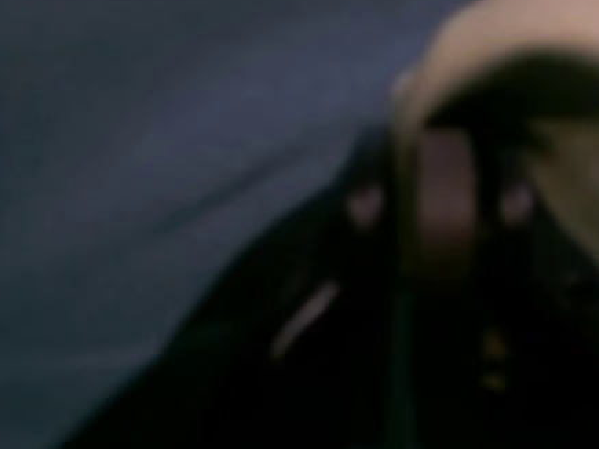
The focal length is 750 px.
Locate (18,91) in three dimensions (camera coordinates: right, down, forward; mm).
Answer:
(-47, -23, 138)

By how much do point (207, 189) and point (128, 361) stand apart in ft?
0.107

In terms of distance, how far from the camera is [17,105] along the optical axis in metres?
0.138

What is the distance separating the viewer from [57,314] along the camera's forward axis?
5.36 inches

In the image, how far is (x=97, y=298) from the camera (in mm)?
136

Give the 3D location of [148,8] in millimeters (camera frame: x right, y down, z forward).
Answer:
(-25, -38, 138)

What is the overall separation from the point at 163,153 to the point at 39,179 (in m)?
0.021

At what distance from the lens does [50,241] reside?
0.137 m

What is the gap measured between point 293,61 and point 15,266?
0.059 m

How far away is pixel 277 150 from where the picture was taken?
0.137m

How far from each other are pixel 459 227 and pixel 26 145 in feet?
0.257

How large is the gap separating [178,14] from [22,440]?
0.078 m

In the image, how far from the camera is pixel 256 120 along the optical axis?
137 mm

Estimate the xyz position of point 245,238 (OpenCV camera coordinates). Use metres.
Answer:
(-0.009, 0.003, 0.136)

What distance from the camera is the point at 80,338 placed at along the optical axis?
0.136 metres

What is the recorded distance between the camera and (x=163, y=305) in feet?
0.445

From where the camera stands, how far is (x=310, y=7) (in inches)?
5.42
